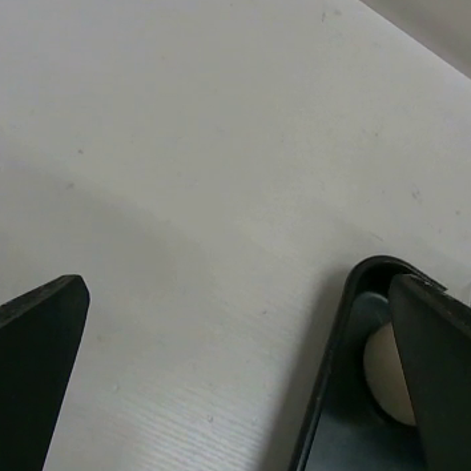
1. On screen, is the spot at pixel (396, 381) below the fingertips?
yep
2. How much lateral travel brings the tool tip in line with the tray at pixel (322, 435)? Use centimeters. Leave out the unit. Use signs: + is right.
4.3
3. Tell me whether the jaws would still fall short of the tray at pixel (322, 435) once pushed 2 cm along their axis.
nope
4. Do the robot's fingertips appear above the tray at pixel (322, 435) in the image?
yep
